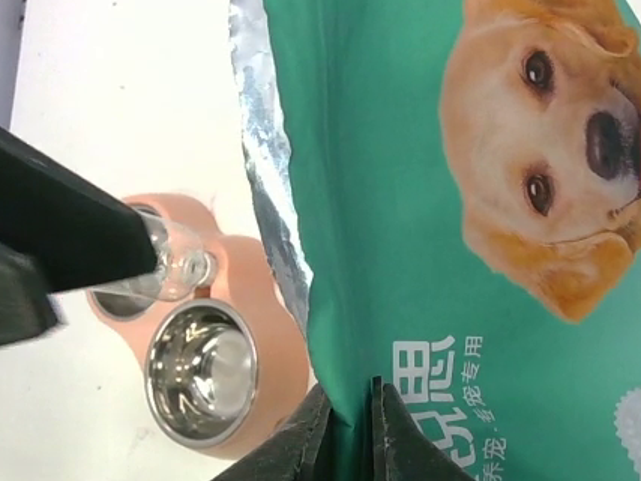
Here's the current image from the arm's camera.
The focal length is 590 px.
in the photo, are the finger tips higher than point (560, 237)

no

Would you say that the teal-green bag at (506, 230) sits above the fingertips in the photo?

yes

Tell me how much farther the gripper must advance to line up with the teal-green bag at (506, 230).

0.053 m

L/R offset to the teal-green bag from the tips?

right: 0.045 m

